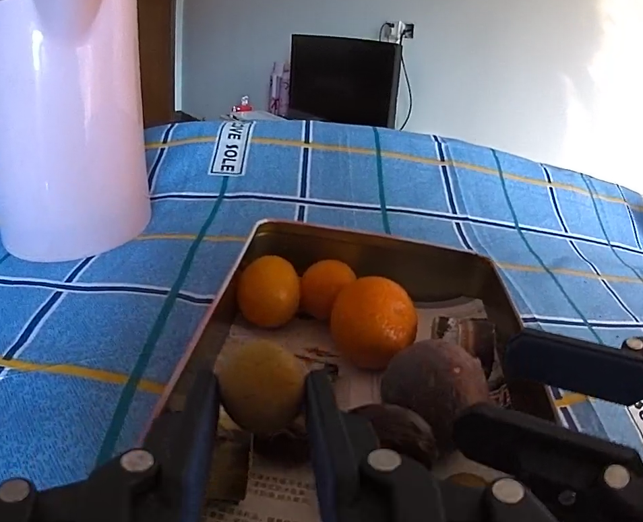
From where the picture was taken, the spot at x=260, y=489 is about 0.14 m away.
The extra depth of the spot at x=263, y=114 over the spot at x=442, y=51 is 0.78 m.
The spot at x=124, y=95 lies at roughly 0.26 m from the camera.
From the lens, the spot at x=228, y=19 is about 2.86 m away.
